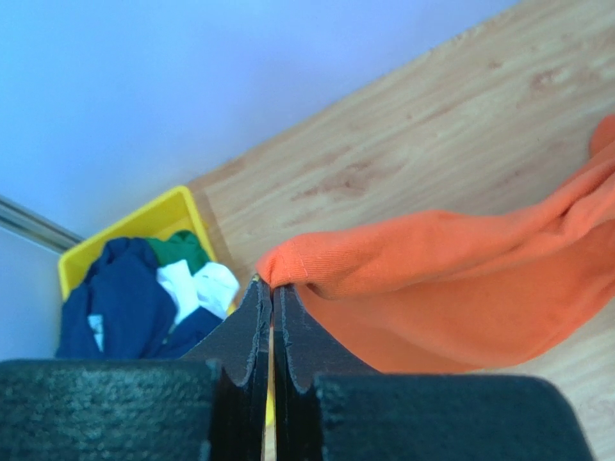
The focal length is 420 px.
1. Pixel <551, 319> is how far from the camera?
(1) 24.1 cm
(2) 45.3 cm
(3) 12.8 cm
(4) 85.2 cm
2
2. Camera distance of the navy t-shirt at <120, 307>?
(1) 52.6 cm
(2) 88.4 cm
1
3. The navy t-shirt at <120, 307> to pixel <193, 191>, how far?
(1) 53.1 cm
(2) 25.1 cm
2
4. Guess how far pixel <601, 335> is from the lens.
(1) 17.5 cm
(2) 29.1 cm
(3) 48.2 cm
3
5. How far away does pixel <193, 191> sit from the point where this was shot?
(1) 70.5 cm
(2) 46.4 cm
1
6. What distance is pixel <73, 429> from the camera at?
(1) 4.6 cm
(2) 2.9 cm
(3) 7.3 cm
2
